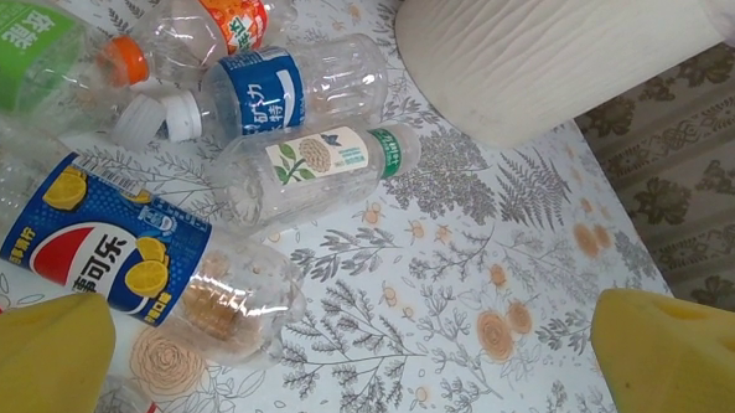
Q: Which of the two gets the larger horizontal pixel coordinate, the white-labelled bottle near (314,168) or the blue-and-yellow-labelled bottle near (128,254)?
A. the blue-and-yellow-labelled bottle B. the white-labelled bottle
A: B. the white-labelled bottle
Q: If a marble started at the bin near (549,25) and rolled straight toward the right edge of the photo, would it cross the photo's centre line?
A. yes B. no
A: B. no
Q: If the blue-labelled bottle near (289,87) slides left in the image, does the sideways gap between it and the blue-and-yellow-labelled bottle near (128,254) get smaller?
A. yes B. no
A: A. yes
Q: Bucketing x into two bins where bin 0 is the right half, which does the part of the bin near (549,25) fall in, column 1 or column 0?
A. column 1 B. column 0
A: B. column 0
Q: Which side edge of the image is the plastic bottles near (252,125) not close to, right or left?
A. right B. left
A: A. right
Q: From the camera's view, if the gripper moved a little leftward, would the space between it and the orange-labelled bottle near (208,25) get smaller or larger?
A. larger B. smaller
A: B. smaller
